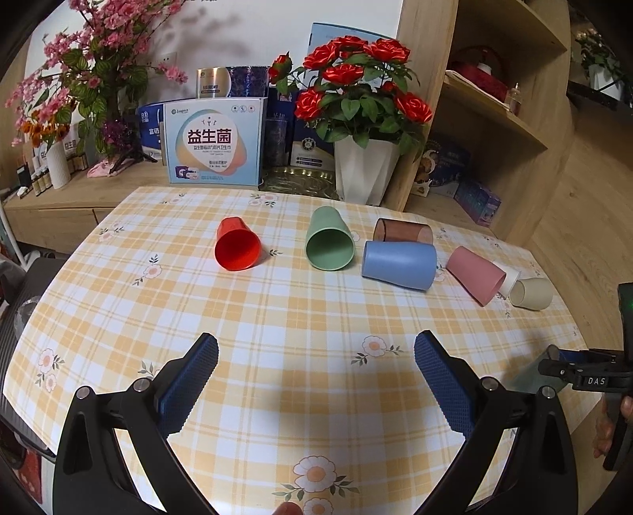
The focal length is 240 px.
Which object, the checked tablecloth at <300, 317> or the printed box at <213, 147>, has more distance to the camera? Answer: The printed box
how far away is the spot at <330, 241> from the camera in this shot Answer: 0.385 metres
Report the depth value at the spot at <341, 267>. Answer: 0.362 metres
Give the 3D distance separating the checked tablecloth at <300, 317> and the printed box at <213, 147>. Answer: 0.495 metres
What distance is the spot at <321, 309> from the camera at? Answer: 0.310 metres
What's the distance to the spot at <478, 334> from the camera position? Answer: 0.309 metres
